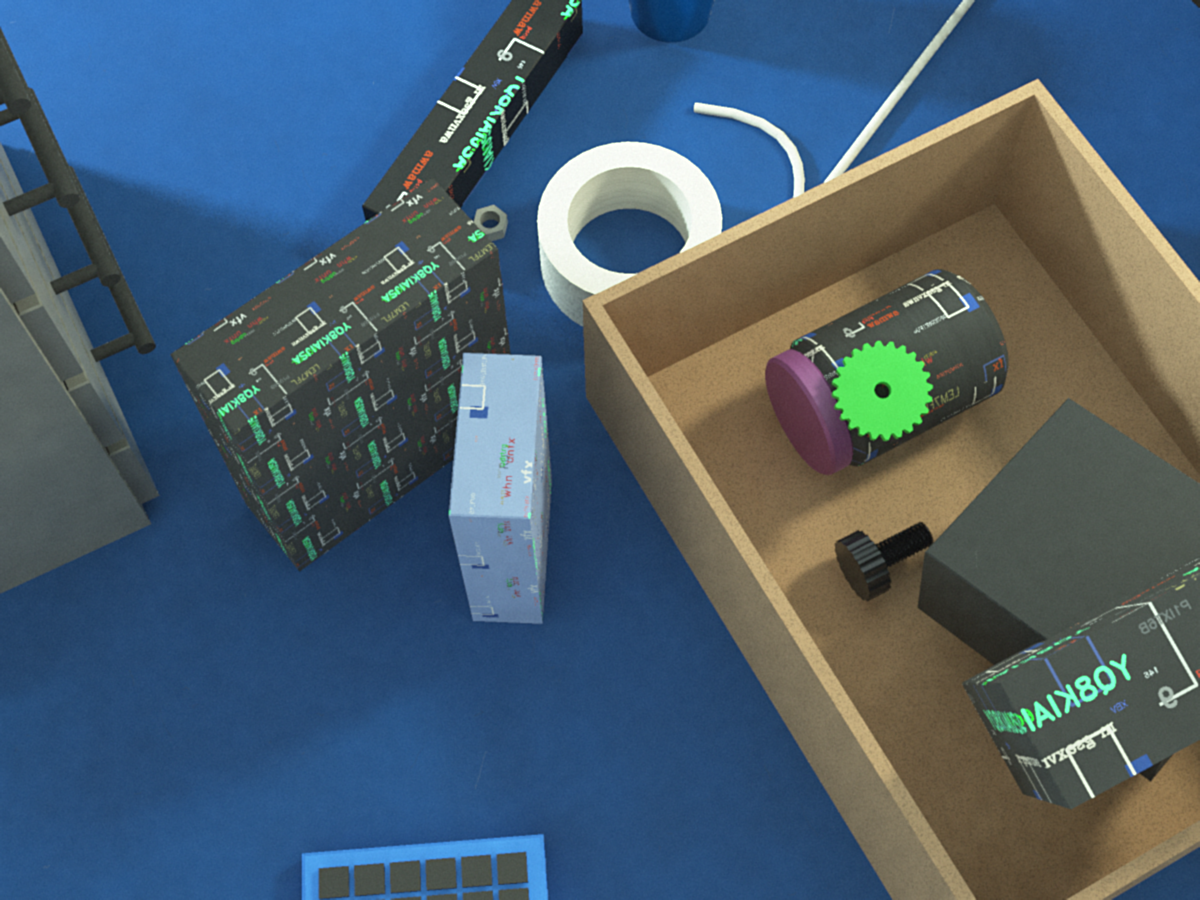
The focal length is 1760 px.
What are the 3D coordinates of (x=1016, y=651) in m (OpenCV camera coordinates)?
(0.217, 0.105, 0.914)

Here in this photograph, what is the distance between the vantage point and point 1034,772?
82.1 centimetres

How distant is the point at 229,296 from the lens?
1.10m

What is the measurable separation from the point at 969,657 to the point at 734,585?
0.505ft

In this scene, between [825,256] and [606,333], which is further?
[825,256]

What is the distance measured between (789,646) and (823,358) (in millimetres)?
179

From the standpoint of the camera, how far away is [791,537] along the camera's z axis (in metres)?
1.02

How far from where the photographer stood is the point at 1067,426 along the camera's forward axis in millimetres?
939

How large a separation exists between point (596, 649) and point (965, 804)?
221 mm

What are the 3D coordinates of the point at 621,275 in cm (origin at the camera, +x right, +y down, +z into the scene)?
(1.3, -10.4, 104.7)

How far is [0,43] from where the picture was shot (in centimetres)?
82.4

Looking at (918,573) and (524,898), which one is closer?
(524,898)

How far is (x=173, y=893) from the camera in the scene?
0.95 meters

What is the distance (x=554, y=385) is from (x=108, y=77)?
1.237ft

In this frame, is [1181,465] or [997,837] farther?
[1181,465]

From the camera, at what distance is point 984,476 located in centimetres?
104.0

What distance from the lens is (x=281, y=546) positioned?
1.02 metres
